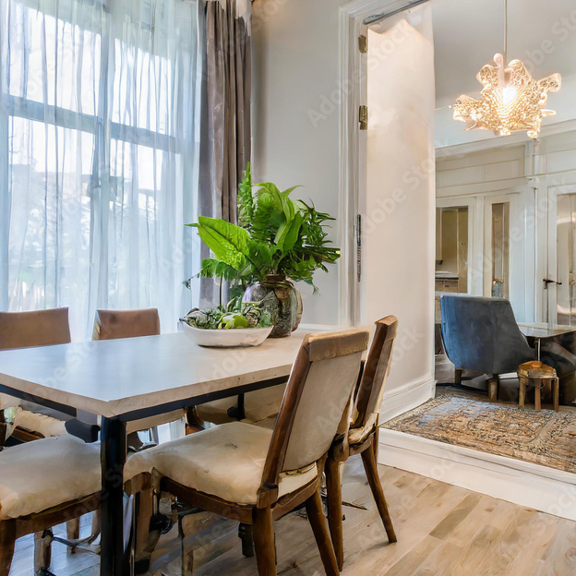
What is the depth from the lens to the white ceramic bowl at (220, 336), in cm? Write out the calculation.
Edges: (181, 325), (271, 331)
Physical span across the view ≈ 31.6 cm
Span in pixels = sqrt((271 - 181)^2 + (331 - 325)^2) = 90 px
Focal length ≈ 490 px
Distance from the camera = focal length * physical span / span in pixels = 490 * 31.6 / 90 = 172.0 cm
